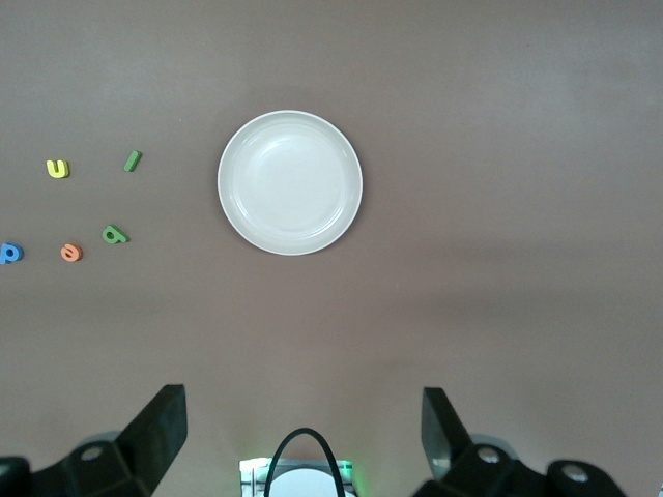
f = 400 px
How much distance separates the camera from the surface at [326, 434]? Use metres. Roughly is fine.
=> About 0.68 metres.
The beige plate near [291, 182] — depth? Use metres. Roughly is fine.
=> 0.57 metres from the camera.
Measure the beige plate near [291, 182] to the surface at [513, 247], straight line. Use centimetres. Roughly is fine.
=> Roughly 35 centimetres.
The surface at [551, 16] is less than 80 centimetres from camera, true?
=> yes
